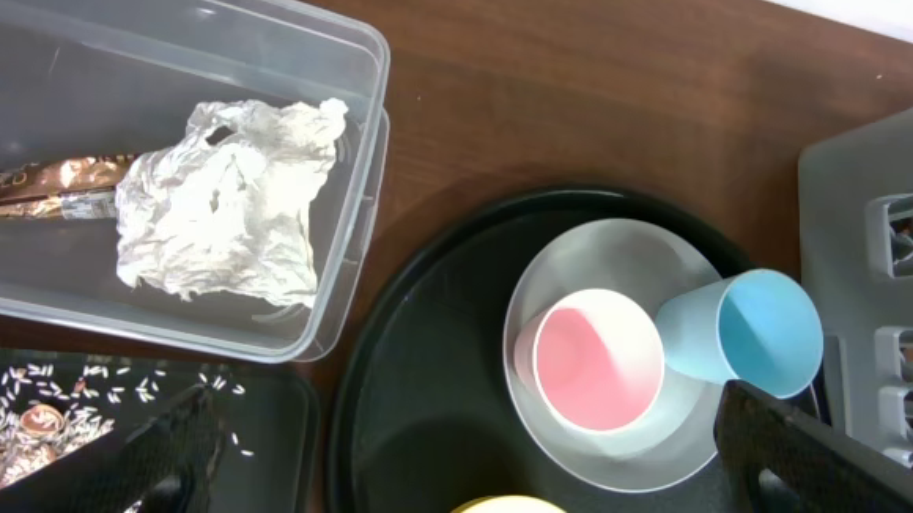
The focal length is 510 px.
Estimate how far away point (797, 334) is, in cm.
32.2
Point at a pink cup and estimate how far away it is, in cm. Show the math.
Location: (589, 354)
Edge pixels: (548, 310), (646, 413)
Size in pixels = √((646 - 548)² + (413 - 310)²) = 142 px
Physical size ≈ 7.6 cm
Distance from the camera = focal length · physical size / size in pixels = 510 · 7.6 / 142 = 27.3 cm
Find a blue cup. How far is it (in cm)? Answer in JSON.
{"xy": [740, 329], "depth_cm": 34.5}
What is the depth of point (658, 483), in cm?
34.2
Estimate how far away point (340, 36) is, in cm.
28.5
